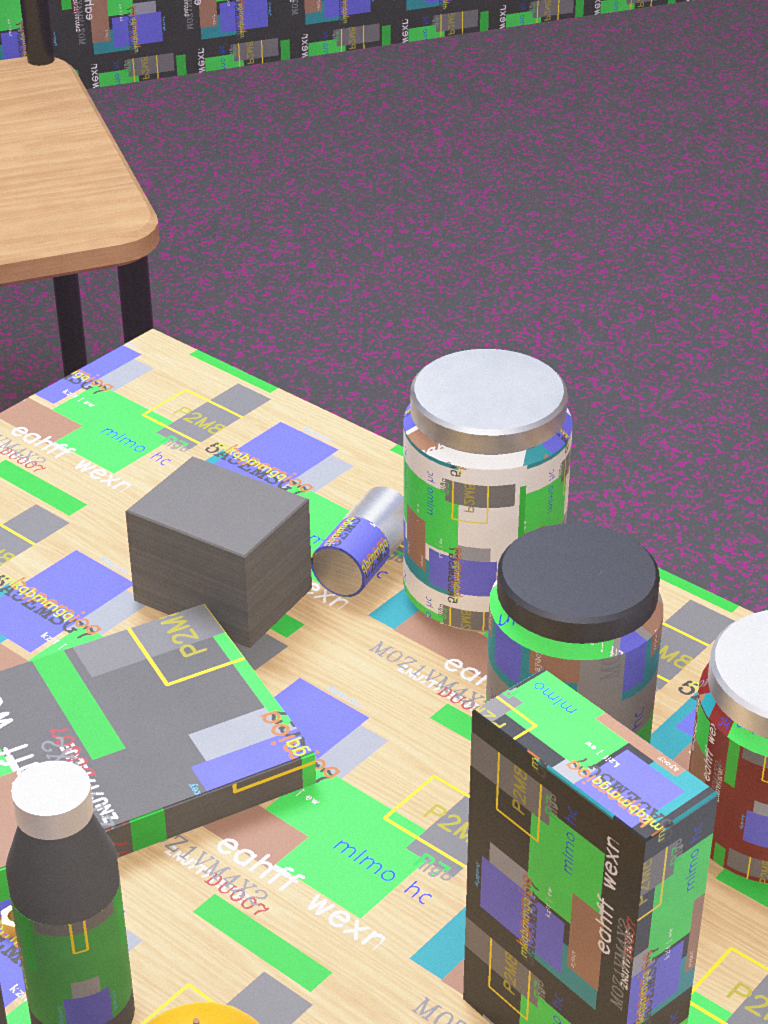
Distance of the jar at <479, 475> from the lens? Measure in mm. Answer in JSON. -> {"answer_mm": 975}
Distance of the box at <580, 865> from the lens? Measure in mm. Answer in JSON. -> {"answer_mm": 729}
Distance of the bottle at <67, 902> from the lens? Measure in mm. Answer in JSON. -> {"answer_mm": 768}
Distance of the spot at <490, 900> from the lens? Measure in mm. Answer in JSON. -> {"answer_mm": 791}
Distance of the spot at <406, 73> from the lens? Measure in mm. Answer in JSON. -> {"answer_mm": 3113}
